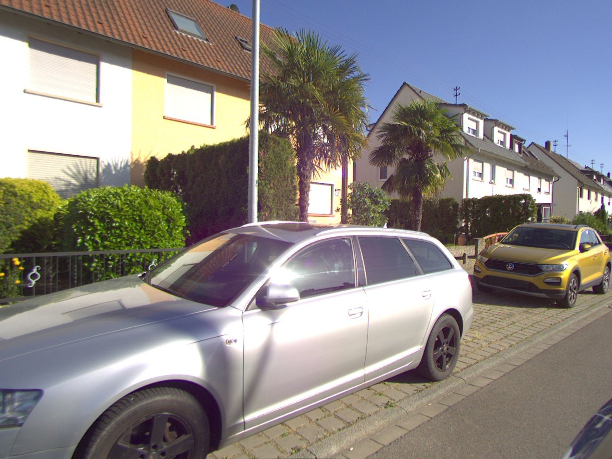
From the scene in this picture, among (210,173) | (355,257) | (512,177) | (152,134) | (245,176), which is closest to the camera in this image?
(355,257)

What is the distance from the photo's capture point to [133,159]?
10.9m

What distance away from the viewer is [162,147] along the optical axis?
1141cm

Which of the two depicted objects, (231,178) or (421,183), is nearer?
(231,178)

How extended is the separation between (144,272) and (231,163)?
147 inches

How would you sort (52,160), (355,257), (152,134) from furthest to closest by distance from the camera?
(152,134) > (52,160) > (355,257)

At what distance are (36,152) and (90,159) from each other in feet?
3.97

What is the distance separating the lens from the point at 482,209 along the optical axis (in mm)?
17327

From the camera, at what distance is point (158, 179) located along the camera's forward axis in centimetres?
1003

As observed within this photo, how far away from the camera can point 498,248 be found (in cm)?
795

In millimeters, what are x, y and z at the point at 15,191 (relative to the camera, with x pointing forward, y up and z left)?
(5602, 550, 4329)

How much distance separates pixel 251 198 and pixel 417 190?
7954mm

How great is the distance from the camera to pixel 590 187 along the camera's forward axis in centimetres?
4524

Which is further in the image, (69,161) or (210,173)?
(69,161)

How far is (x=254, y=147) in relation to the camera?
618cm

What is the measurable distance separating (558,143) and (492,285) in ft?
189

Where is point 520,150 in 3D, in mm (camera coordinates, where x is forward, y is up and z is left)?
(32186, 6448, -18064)

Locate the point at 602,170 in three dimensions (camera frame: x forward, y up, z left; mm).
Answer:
(52912, 7840, -41081)

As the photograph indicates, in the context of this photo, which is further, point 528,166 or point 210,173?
point 528,166

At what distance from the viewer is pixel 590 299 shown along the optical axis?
7.96 meters

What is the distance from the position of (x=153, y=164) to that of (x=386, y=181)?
7579 mm

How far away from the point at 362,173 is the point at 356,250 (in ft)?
90.7

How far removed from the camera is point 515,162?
29.4m
